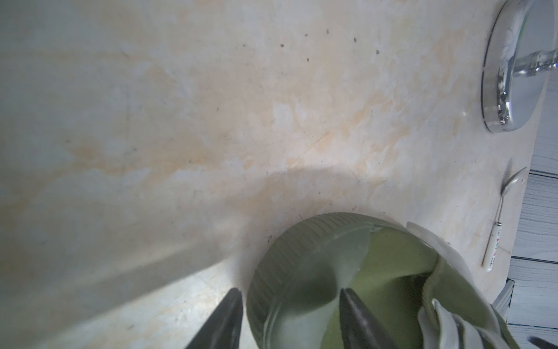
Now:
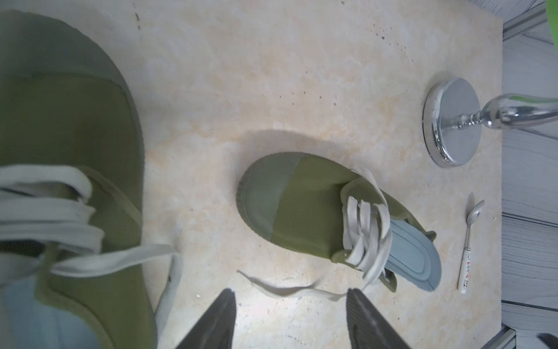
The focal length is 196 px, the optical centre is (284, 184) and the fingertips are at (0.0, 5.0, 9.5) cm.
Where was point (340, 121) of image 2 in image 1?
[384, 85]
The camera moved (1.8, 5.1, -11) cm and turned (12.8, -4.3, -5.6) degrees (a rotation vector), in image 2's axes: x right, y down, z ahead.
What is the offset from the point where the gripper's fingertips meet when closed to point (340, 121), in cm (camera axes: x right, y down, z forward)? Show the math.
Same point in image 1: (384, 85)
Lens distortion: small
With the camera's turn undone = (384, 85) rotated by (-12.8, 4.3, 5.6) degrees = (402, 142)
Shift in x = 402 - 340 = 62 px
Pixels from centre = 402 - 284 = 118 px
Depth = (focal length * move right - pixels from centre * move ahead) / shift = (196 * 1.8 - 118 * (-11)) / 62 = (352.8 - (-1298)) / 62 = 1650.8 / 62 = 26.6 cm
Right of the camera ≈ 7.5 cm
Down from the camera ≈ -8.0 cm
From the fingertips = (right, down, depth) - fingertips = (7.5, -8.0, 26.6) - (0.0, 5.0, 9.5) = (7.5, -13.0, 17.1) cm
Is that point where the fingertips would close? no
